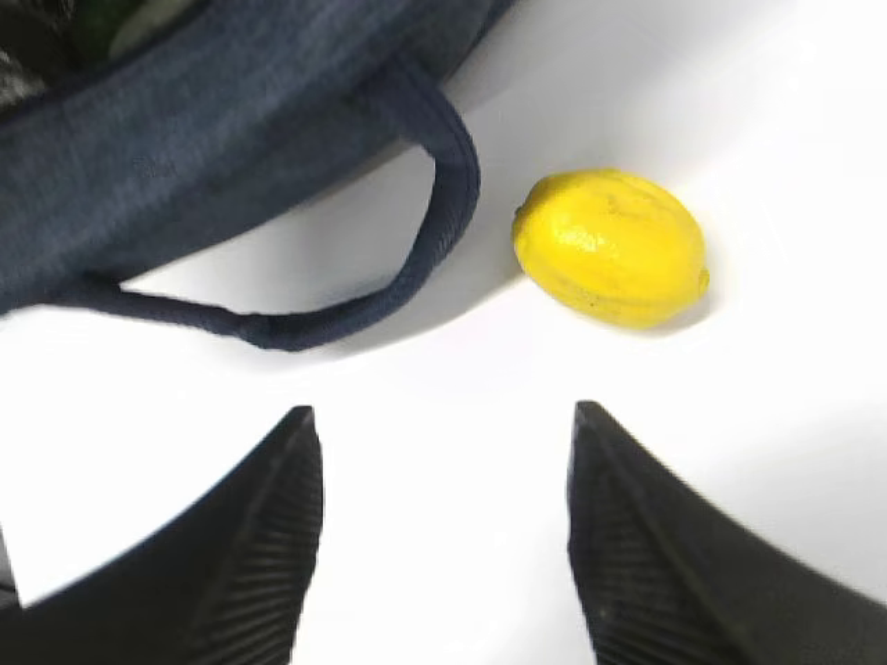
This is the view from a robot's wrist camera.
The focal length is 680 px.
the lemon near (610,245) depth along approach from the jaw tips: 13.8 centimetres
the lemon near (610,245) lateral side relative to the gripper: right
